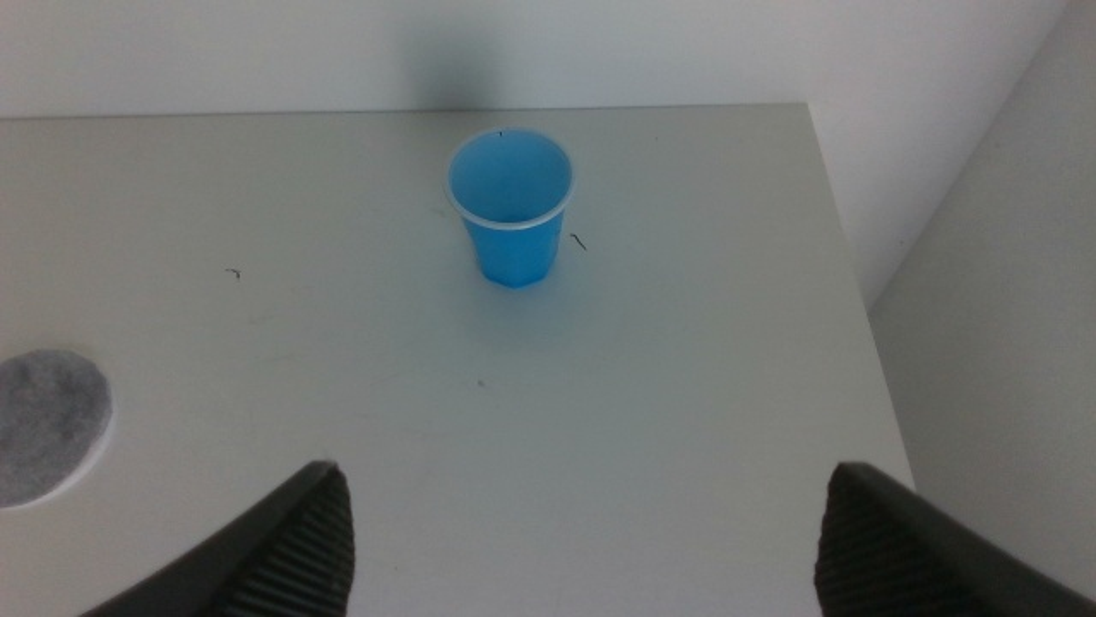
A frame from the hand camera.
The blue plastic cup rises 2.9 in from the table.
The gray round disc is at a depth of 17.0 in.
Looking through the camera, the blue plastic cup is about 18.6 in away.
